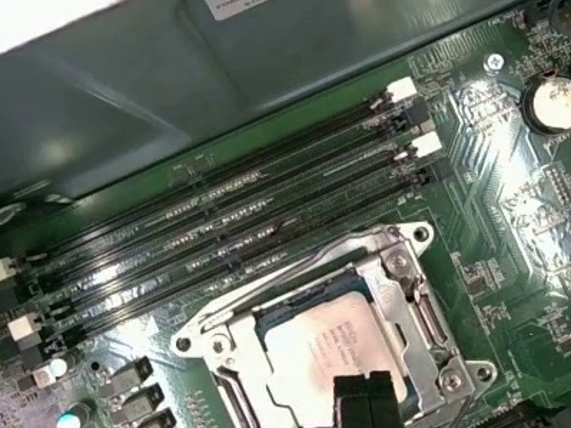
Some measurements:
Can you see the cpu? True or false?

True.

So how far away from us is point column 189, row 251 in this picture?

Somewhere near 20.8 cm.

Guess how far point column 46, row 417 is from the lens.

Estimated at 21.3 cm.

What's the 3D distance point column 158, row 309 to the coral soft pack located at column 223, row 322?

There isn't a coral soft pack in this view.

